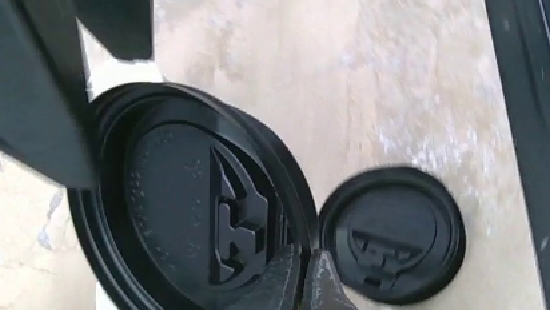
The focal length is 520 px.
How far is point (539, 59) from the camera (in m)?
0.383
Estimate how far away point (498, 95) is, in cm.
38.6
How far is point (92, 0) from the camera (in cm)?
17.7
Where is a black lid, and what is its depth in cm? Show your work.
Location: (393, 229)
Edge pixels: (362, 174), (428, 296)
Size in pixels = sqrt((428 - 362)^2 + (296 - 174)^2) = 139 px
Physical size ≈ 9.3 cm
Distance from the camera = focal length * physical size / size in pixels = 520 * 9.3 / 139 = 34.8 cm
